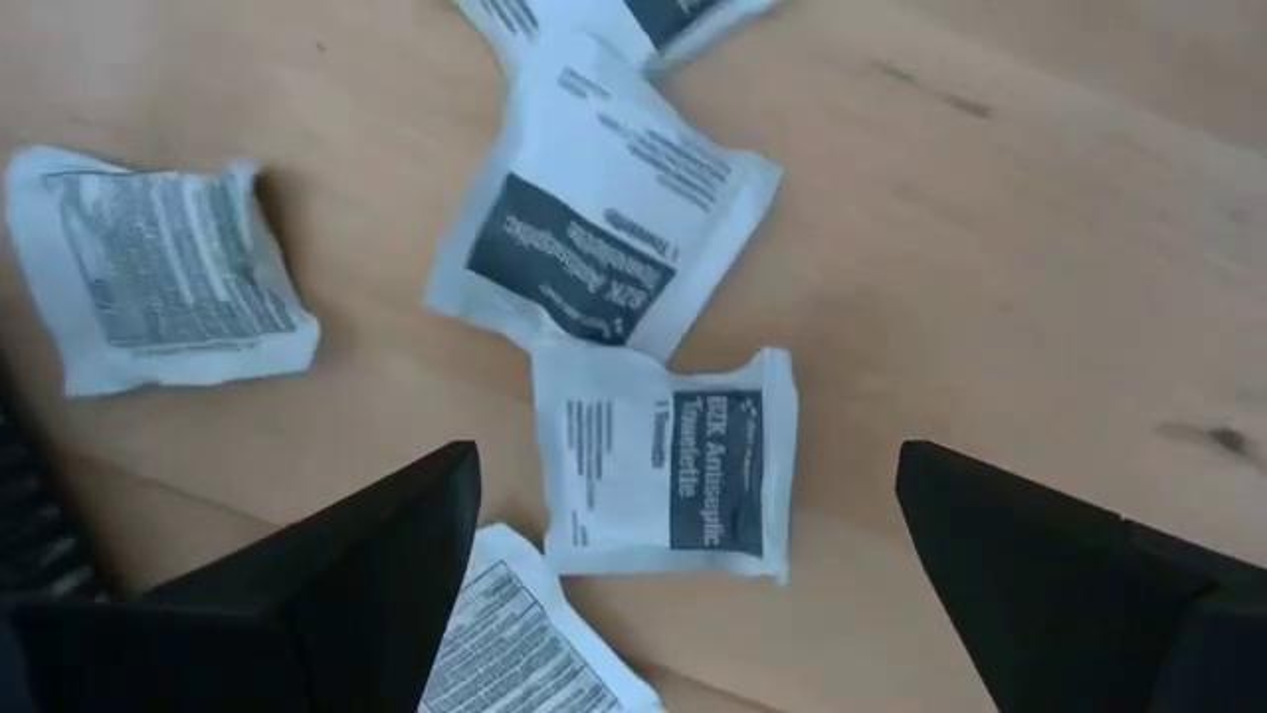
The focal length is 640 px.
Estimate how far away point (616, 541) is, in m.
0.13
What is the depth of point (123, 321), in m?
0.13
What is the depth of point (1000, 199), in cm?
12.1
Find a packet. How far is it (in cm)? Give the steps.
Location: (169, 307)
Edges: (154, 174), (173, 385)
Apparent span = sqrt((173 - 154)^2 + (385 - 174)^2) = 212 px
True span: about 4.1 cm
Depth = focal length * true span / apparent span = 640 * 4.1 / 212 = 12.4 cm
